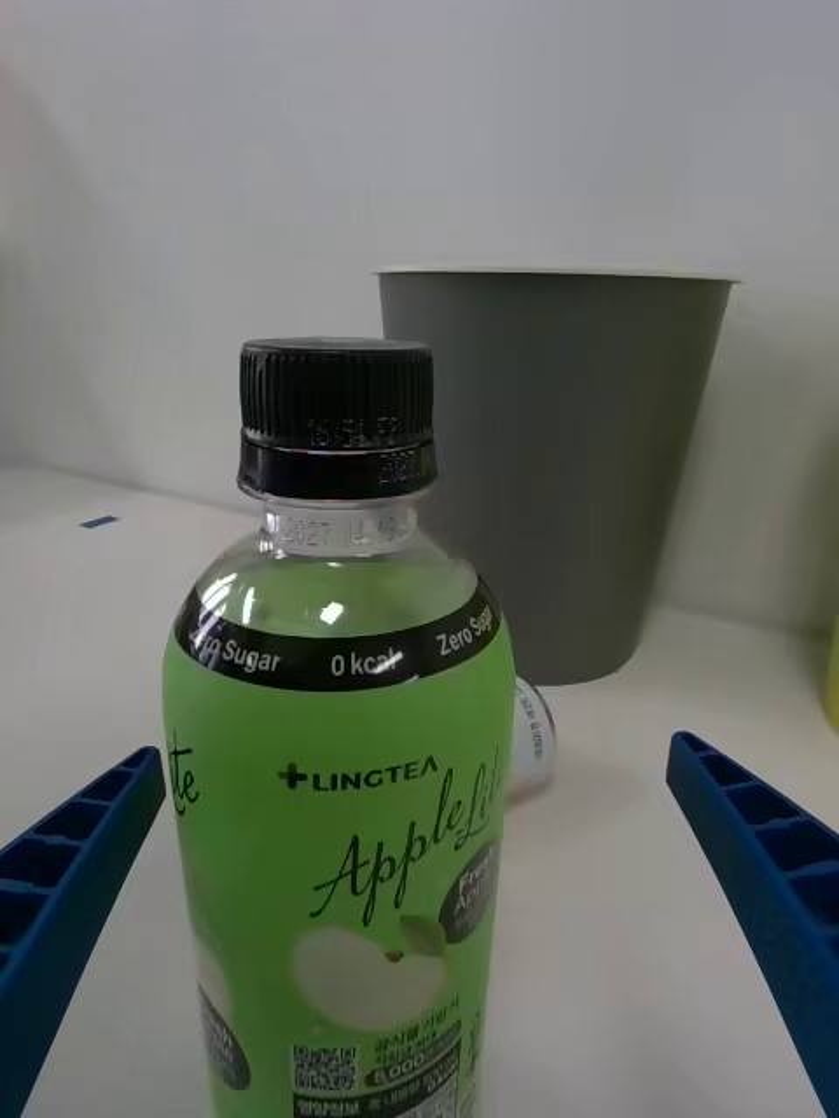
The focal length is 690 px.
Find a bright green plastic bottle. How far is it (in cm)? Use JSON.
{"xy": [339, 724], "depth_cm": 9.7}
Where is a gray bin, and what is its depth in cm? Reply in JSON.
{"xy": [563, 437], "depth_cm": 34.4}
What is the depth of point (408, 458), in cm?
10.2
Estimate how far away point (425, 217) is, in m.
0.502
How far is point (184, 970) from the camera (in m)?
0.231
